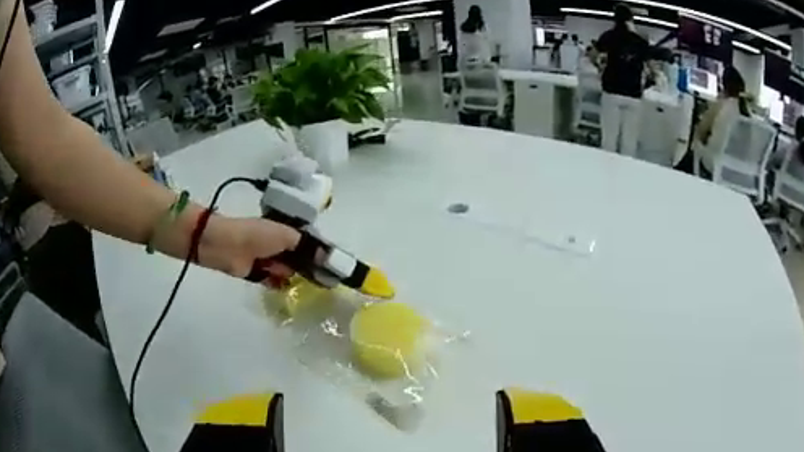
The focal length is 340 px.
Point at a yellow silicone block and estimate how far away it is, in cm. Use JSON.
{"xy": [389, 331], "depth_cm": 33.2}
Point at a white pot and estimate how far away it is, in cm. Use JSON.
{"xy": [320, 141], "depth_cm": 84.4}
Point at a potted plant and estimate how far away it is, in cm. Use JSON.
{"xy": [320, 93], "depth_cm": 76.0}
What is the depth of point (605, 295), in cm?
37.8
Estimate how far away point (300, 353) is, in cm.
36.4
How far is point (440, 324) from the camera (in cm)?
38.2
